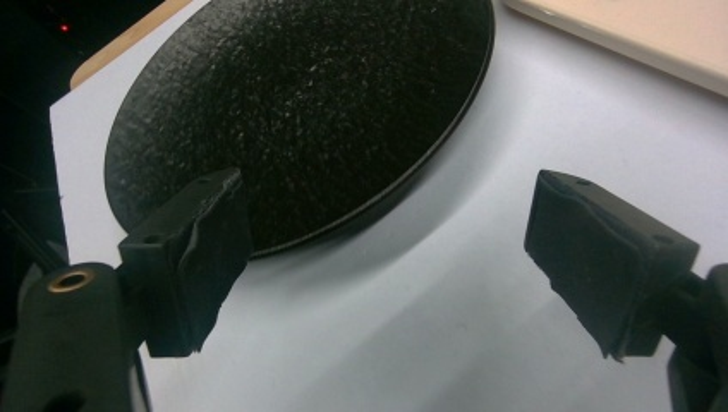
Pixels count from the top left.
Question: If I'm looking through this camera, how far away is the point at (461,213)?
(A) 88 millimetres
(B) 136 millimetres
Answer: B

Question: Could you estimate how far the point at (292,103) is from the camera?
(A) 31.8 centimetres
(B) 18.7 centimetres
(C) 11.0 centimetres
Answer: B

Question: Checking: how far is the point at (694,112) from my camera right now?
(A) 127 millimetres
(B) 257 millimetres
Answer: A

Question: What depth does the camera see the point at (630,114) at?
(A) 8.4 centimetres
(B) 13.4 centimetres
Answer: B

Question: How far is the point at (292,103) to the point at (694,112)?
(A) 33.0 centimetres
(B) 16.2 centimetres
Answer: B

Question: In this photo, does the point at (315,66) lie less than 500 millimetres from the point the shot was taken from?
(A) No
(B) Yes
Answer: B

